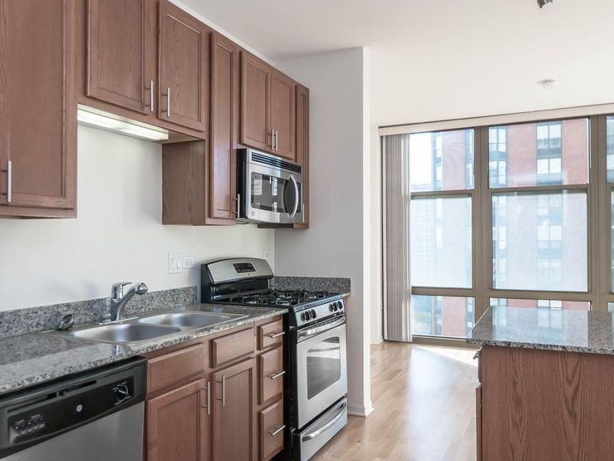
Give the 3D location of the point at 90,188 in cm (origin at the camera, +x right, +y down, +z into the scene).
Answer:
(-107, -20, 259)

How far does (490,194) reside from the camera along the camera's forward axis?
20.1 feet

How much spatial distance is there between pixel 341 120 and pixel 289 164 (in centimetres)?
57

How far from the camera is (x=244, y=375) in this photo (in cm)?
258

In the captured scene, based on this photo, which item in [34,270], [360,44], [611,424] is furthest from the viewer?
[360,44]

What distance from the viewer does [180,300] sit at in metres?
3.16

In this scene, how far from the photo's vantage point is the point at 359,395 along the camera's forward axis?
384 cm

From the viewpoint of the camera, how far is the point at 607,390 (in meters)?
1.88

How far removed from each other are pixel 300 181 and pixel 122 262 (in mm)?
1565

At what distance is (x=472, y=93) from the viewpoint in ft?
16.7

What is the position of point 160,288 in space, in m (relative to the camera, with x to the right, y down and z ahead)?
(-0.85, 0.34, 3.03)

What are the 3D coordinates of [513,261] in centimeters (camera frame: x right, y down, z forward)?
(230, 36, 602)

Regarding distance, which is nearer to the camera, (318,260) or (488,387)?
(488,387)

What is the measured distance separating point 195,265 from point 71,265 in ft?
3.29

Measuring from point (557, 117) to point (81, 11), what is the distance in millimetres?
5022

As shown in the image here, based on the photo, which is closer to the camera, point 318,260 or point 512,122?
point 318,260

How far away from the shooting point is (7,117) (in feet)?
5.91

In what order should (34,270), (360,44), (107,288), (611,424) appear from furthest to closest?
(360,44), (107,288), (34,270), (611,424)

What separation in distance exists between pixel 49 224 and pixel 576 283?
5.33 meters

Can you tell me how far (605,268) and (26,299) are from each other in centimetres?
554

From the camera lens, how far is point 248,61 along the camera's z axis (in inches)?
131

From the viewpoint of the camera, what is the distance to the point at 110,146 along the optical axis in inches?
107
